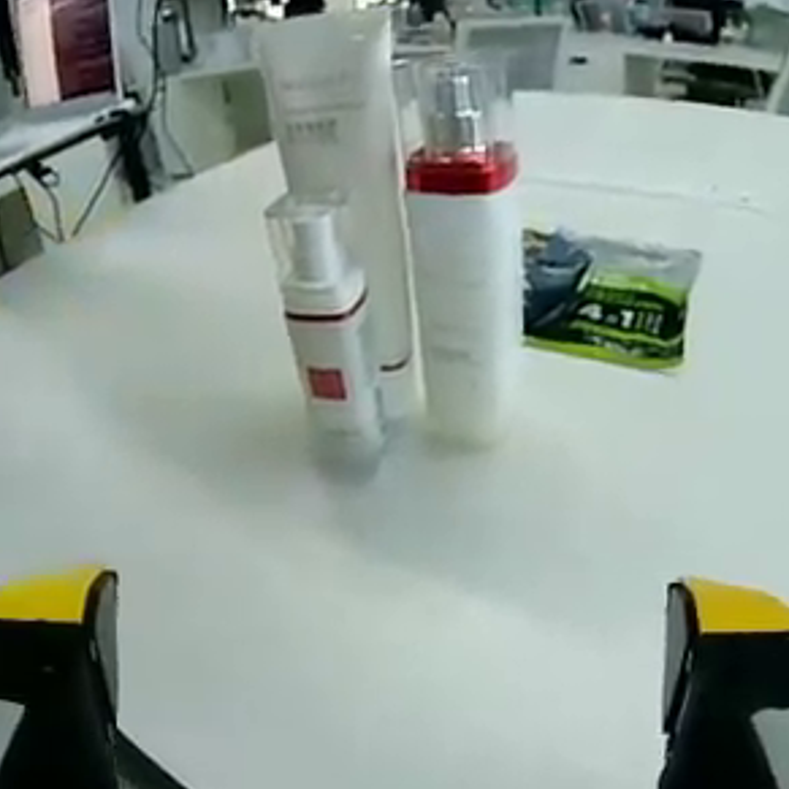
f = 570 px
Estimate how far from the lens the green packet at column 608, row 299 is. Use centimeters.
34.1 cm
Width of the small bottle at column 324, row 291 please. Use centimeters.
2.8 cm
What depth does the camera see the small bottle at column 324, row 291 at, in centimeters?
20.4 cm
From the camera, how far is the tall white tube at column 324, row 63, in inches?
8.0 in
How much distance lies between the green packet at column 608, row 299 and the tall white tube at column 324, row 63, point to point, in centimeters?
23.4 cm
